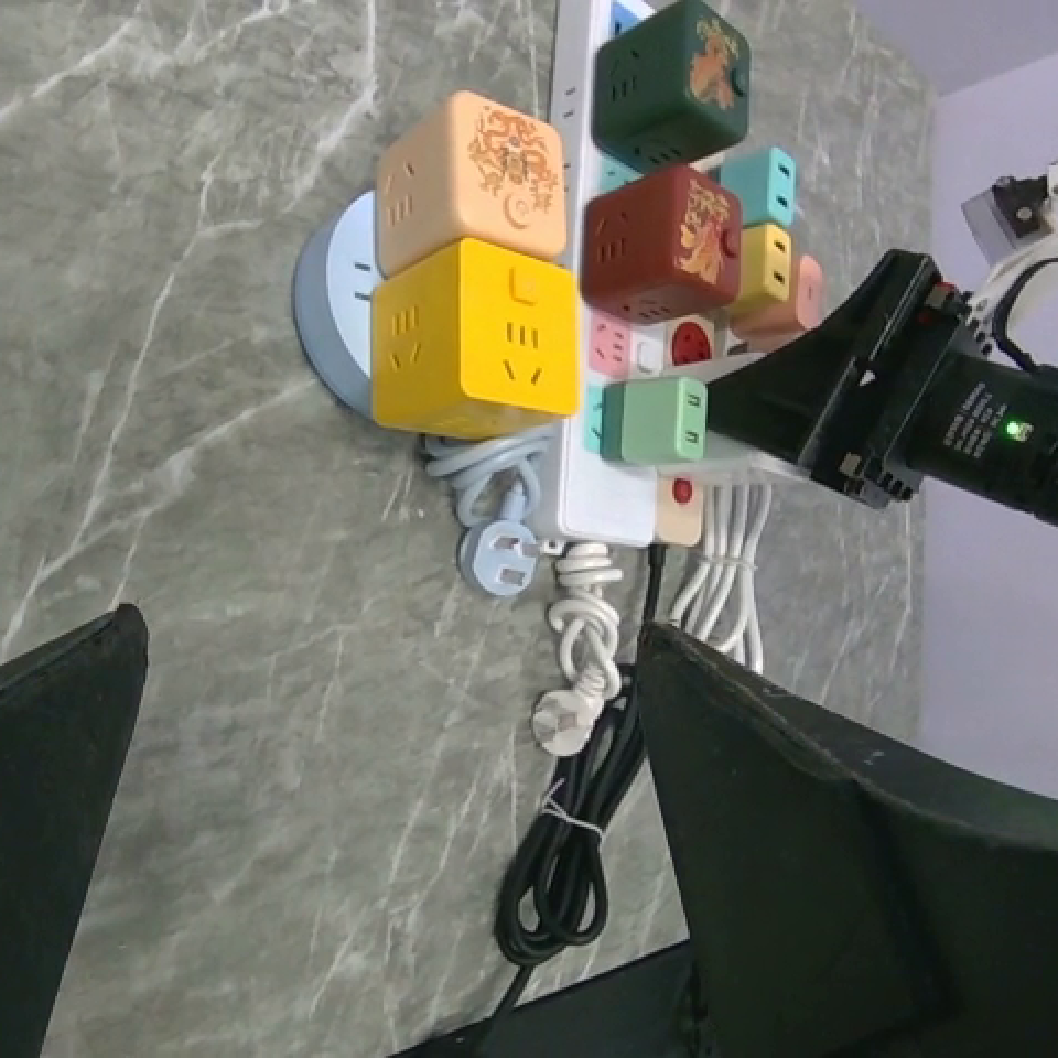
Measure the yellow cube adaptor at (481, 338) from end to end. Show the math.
Real size ≈ 7.9 cm
Edges: (373, 338), (576, 338)
Apparent size = 576 - 373 = 203 px
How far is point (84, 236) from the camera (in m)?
0.312
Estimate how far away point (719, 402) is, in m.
0.425
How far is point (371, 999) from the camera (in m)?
0.392
